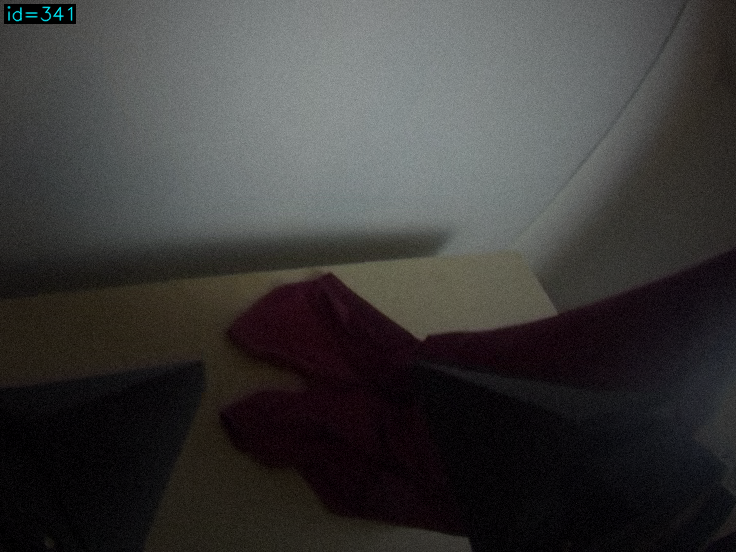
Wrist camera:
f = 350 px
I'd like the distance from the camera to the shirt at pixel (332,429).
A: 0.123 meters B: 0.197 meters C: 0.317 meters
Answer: C
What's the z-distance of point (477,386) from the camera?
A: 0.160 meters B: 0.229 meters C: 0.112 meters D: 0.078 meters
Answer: D
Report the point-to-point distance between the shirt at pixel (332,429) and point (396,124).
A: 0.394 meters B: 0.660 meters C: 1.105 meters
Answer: A
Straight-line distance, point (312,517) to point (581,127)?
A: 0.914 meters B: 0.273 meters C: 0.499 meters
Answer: A
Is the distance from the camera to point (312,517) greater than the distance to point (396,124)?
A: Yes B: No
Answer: B
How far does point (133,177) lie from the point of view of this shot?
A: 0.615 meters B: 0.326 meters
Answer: B
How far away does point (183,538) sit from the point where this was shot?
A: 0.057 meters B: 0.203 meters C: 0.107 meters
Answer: B
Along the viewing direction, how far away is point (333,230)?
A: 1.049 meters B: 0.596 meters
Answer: B
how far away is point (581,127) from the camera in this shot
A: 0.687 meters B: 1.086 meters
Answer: A
